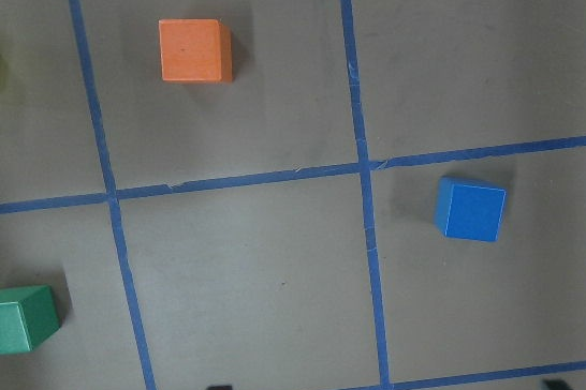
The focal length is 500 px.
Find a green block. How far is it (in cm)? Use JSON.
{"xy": [29, 321], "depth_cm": 46.5}
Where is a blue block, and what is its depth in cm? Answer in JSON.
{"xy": [468, 213], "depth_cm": 45.0}
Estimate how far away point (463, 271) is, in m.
0.51
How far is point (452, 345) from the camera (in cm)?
53.0
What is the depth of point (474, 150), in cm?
48.8
